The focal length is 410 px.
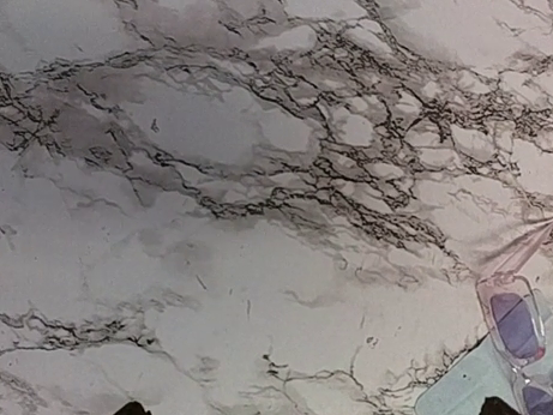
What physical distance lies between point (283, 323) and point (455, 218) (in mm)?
131

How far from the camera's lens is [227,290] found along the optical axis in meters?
0.220

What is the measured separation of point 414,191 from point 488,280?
0.275 feet

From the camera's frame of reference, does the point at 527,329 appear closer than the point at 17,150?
No

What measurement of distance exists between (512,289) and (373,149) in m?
0.145

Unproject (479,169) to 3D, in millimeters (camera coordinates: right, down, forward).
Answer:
(142, -27, 259)

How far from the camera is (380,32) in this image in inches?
10.20

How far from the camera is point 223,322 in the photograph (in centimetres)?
21.8

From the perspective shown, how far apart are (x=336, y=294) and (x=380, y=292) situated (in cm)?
2.8

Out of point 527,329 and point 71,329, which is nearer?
point 71,329

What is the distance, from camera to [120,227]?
0.705ft

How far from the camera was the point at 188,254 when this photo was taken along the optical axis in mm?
219

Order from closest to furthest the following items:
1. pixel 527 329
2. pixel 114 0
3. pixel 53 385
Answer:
pixel 53 385 < pixel 114 0 < pixel 527 329

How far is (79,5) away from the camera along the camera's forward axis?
0.225 metres

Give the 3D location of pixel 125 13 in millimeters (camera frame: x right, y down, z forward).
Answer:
(-99, -124, 230)

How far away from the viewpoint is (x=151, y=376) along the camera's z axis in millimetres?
207

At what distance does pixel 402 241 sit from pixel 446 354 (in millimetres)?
83

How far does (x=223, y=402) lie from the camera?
212 mm

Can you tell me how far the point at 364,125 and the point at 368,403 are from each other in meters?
0.174

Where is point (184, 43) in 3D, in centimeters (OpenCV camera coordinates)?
(-5.8, -10.1, 23.4)

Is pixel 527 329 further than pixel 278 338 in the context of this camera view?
Yes

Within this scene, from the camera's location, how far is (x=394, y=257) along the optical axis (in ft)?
0.786

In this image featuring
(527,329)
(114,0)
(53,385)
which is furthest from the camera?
(527,329)
